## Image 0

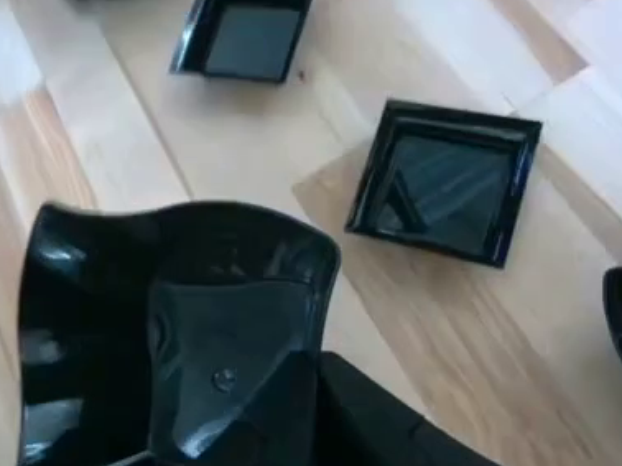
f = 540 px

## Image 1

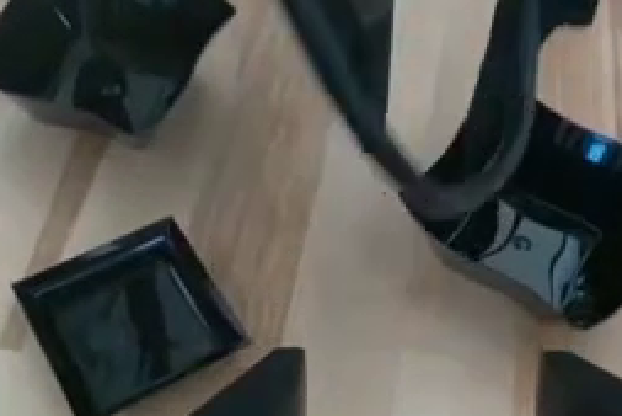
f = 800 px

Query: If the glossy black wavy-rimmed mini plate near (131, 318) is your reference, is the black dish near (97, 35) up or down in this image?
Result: up
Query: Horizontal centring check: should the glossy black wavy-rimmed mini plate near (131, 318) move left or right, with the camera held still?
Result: right
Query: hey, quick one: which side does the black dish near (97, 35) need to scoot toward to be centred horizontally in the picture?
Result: right
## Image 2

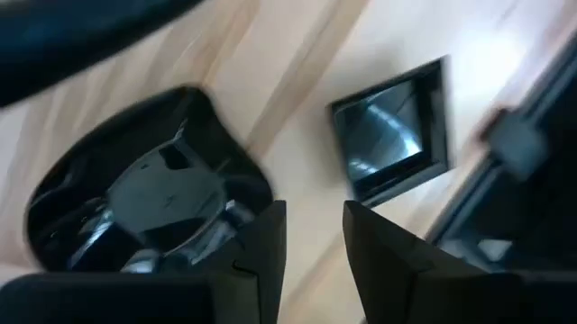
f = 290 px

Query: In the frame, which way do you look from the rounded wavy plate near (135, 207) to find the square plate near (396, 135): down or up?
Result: up
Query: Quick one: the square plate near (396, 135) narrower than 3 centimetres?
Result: no
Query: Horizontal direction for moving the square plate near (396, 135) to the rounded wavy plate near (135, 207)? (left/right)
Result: left
